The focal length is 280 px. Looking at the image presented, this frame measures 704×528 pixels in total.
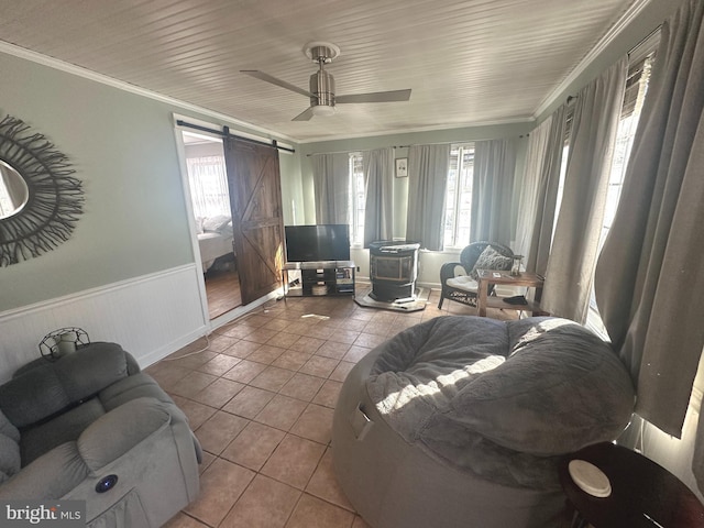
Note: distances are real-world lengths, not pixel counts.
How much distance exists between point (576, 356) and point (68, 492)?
207 centimetres

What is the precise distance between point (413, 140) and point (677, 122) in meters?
3.46

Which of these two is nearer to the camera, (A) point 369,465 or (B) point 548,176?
(A) point 369,465

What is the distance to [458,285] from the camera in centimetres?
345

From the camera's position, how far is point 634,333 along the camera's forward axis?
120 cm

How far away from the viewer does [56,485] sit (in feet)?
3.25

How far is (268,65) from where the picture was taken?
81.4 inches

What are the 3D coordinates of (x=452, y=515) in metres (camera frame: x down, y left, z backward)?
(0.99, -0.39, -1.09)

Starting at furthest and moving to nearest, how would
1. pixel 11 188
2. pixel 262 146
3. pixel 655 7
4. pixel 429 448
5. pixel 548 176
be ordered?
pixel 262 146, pixel 548 176, pixel 11 188, pixel 655 7, pixel 429 448

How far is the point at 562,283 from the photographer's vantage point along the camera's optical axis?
2.00 meters

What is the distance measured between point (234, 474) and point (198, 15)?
2537 millimetres

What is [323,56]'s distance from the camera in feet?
6.12

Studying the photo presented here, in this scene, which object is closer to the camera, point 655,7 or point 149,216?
point 655,7

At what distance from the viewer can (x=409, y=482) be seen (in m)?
1.14

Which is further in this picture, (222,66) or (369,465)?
(222,66)

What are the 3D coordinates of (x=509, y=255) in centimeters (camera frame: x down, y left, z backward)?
(-10, -187, -330)

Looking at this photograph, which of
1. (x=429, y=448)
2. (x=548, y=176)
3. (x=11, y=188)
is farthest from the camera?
(x=548, y=176)

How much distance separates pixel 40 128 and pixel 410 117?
349 centimetres

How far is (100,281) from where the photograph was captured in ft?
7.47

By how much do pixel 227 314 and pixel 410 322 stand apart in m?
2.36

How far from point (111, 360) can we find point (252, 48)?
2187 mm

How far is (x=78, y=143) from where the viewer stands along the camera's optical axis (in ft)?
6.88

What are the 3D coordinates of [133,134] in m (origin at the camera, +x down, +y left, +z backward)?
(-1.14, 1.93, -2.46)
